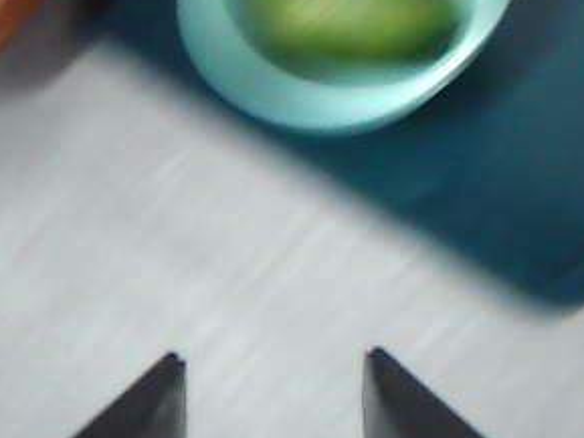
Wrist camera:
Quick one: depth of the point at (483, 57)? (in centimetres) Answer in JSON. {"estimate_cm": 39.0}
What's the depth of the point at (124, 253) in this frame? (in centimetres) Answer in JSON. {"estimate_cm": 39.6}
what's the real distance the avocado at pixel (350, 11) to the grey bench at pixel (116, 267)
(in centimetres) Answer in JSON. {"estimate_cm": 14.9}
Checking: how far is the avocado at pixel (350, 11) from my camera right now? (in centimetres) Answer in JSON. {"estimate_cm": 35.2}
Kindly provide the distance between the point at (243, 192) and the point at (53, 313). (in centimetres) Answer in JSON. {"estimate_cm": 9.7}
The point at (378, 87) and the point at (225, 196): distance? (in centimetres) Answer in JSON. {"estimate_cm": 8.5}
